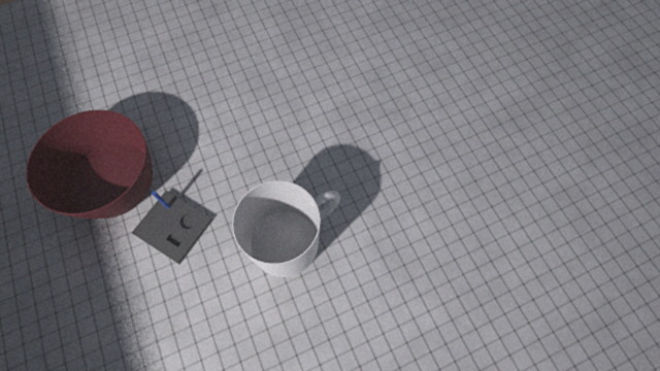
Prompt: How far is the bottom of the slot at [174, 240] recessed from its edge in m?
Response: 0.006

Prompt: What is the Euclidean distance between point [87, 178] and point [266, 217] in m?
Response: 0.265

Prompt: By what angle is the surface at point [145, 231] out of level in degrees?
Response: 0

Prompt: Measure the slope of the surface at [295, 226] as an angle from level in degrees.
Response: 0

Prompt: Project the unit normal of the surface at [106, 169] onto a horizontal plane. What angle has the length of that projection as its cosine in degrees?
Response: 90

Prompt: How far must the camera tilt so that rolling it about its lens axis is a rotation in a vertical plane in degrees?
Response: 67

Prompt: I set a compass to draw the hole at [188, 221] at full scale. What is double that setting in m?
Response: 0.022

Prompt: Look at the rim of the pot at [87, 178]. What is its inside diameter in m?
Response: 0.147

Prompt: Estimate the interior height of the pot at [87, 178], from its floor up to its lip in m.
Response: 0.064

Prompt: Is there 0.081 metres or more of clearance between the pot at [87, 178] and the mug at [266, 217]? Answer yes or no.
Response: Yes

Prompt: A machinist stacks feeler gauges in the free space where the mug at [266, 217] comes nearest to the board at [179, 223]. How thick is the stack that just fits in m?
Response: 0.060

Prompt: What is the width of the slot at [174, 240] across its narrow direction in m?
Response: 0.009

